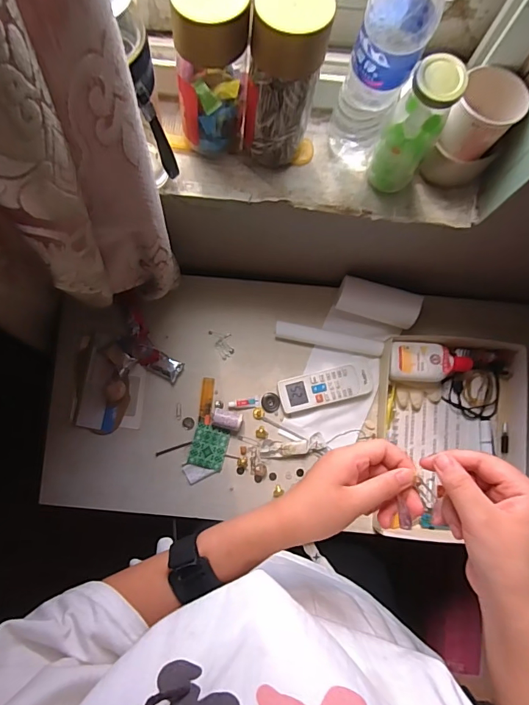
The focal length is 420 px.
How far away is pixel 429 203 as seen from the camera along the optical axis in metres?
0.570

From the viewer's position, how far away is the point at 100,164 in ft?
1.109

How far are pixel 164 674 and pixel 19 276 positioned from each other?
0.472 meters

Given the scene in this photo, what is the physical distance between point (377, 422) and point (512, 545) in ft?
1.329

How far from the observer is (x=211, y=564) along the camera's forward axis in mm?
311

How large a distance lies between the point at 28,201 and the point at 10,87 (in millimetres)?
82

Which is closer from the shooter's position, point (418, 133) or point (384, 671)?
point (384, 671)

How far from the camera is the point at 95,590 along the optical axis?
30.4cm

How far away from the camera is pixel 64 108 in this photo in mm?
286

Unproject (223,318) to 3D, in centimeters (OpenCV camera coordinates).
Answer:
(-7.2, -4.8, 71.0)

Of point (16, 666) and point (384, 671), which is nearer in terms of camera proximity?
point (16, 666)

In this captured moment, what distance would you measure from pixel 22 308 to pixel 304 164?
0.410m

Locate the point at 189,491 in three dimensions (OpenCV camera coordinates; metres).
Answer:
(-0.121, 0.223, 0.640)

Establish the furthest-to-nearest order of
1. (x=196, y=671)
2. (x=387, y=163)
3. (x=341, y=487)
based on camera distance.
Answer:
1. (x=387, y=163)
2. (x=341, y=487)
3. (x=196, y=671)

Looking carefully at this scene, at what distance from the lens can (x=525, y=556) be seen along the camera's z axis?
0.287 meters

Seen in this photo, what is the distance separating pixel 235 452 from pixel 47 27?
1.768 feet

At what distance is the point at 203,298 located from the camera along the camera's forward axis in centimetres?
70.6

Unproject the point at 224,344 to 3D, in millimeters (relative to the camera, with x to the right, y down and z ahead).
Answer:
(-70, -7, 701)

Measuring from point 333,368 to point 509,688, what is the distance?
1.532ft

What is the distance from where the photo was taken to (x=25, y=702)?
201mm

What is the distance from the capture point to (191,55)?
0.459 meters

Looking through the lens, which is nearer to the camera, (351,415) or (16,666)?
(16,666)

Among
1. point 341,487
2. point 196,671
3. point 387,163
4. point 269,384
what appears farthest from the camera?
point 269,384
